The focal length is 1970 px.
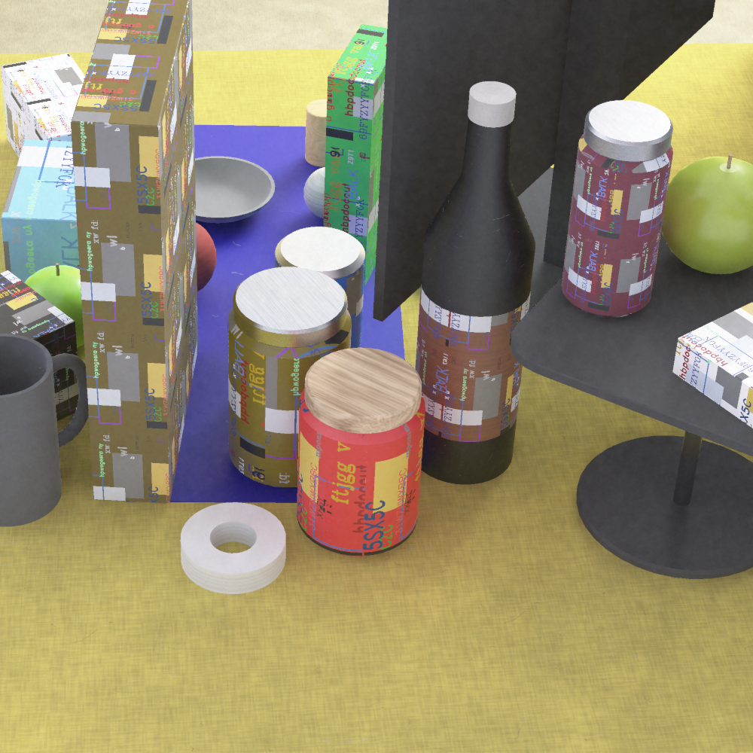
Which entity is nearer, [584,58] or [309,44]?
[584,58]

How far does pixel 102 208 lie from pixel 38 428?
0.18 m

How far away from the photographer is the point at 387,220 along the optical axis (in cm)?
135.3

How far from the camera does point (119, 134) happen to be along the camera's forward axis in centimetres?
121.1

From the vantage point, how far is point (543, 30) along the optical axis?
57.85 inches

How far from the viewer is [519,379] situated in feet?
4.59

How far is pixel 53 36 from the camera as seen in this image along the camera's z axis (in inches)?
145.00

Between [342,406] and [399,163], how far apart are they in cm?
17.5

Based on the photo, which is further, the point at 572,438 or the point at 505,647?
the point at 572,438

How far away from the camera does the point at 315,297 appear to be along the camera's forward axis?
4.454ft

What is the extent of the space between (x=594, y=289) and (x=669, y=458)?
204 mm

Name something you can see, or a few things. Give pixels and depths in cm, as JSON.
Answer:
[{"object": "box", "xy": [356, 139], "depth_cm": 153.2}]

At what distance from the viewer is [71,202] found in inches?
61.54

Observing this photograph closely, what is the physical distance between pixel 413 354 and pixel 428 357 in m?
0.17

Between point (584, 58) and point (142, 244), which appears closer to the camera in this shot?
point (142, 244)

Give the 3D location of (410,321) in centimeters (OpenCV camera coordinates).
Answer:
(2.7, -4.4, 158.2)

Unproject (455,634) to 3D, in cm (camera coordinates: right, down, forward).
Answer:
(5.3, 17.1, 130.6)

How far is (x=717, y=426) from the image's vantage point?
122.7 centimetres
